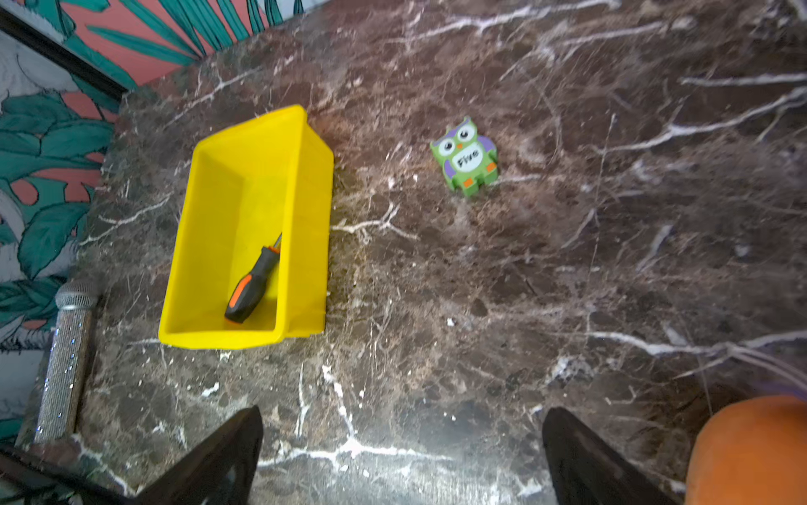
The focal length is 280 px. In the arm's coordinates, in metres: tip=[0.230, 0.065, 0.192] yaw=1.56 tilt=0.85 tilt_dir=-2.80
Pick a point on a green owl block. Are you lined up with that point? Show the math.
Green owl block: at (463, 151)
Going straight down, the gripper lands at: (472, 380)
Error right in the image ≈ 0.014 m (as if seen from straight overhead; perspective puts the point's pixel left of the landing spot)
Error up in the image ≈ 0.205 m
Image right, in the arm's axes = (cos(yaw), sin(yaw)) = (cos(1.56), sin(1.56)) = (0.011, 1.000)
Image up, in the arm's axes = (-sin(yaw), cos(yaw)) = (-1.000, 0.011)
Move = error right · image right + error up · image up = 0.014 · (0.011, 1.000) + 0.205 · (-1.000, 0.011) = (-0.205, 0.016) m
Goal = tip + move = (0.230, 0.065) + (-0.205, 0.016) = (0.025, 0.081) m
Distance to move = √((-0.205)² + 0.016²) = 0.206 m
Lined up (within 0.02 m)? 0.206 ≥ 0.02, so no
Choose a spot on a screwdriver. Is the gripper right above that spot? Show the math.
Screwdriver: at (250, 288)
Going straight down, the gripper lands at: (472, 380)
Error right in the image ≈ -0.245 m
Error up in the image ≈ 0.094 m
Image right, in the arm's axes = (cos(yaw), sin(yaw)) = (cos(1.56), sin(1.56)) = (0.011, 1.000)
Image up, in the arm's axes = (-sin(yaw), cos(yaw)) = (-1.000, 0.011)
Move = error right · image right + error up · image up = -0.245 · (0.011, 1.000) + 0.094 · (-1.000, 0.011) = (-0.097, -0.244) m
Goal = tip + move = (0.230, 0.065) + (-0.097, -0.244) = (0.133, -0.179) m
Distance to move = √((-0.097)² + (-0.244)²) = 0.263 m
Lined up (within 0.02 m)? 0.263 ≥ 0.02, so no
